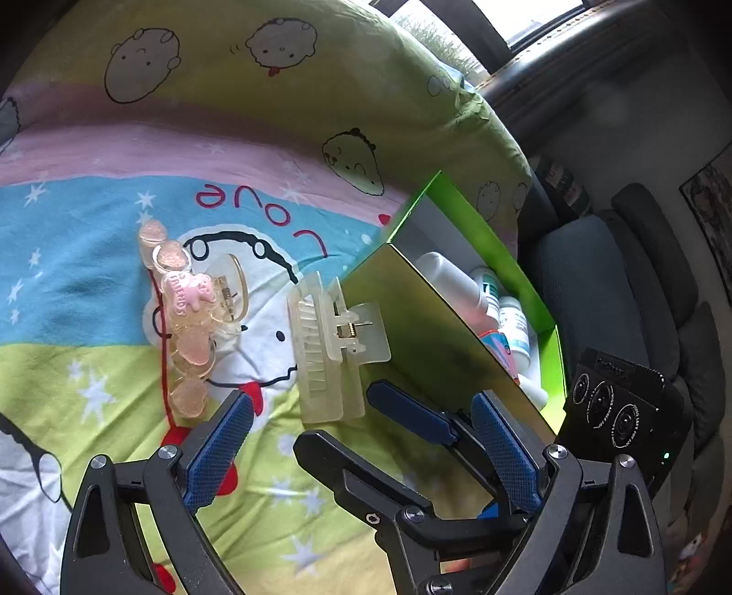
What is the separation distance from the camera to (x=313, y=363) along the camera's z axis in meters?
0.16

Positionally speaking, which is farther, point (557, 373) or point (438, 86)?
point (438, 86)

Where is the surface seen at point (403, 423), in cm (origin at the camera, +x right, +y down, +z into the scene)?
(2.4, 6.6, 15.8)

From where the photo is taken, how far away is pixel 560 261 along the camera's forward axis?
0.68 meters

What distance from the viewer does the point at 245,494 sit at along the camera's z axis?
4.23 inches

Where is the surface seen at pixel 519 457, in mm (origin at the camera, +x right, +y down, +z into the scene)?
(47, 44, 68)

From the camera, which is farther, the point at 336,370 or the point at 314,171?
the point at 314,171

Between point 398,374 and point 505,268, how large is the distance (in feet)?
0.70

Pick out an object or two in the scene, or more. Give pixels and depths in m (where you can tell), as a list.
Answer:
- bedsheet [92,274]
- pink glitter heart clip [187,315]: 0.101 m
- green box [438,330]: 0.167 m
- dark chair [641,284]

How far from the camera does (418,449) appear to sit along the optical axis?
187mm

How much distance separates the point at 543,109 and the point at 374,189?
1.09 m

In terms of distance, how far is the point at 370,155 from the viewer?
338 millimetres

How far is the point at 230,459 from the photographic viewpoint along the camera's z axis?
84mm

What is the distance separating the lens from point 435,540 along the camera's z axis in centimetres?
6.6

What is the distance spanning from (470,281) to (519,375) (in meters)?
0.11

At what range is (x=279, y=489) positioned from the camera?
0.12 metres

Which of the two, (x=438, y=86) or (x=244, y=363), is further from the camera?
(x=438, y=86)

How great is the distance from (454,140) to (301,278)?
1.206 feet
